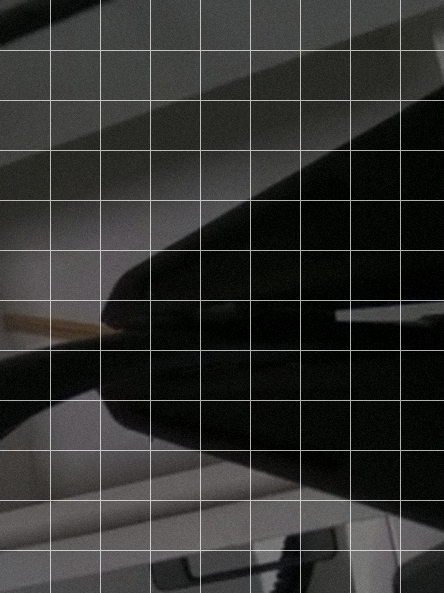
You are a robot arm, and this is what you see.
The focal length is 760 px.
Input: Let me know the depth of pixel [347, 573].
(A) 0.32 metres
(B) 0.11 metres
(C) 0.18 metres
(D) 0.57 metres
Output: (D) 0.57 metres
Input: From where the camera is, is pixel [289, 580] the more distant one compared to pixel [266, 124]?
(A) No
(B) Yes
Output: (B) Yes
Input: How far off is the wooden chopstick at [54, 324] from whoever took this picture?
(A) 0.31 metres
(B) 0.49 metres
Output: (B) 0.49 metres
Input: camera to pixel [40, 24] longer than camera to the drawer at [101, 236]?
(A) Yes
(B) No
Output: (B) No
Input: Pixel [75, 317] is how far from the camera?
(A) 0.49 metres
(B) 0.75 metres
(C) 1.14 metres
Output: (A) 0.49 metres
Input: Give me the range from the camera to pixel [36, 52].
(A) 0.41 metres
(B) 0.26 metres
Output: (B) 0.26 metres
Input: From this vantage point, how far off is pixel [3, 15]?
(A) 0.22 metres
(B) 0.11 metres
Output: (A) 0.22 metres
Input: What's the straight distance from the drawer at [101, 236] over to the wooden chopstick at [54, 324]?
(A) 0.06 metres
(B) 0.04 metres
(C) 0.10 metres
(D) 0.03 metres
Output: (A) 0.06 metres
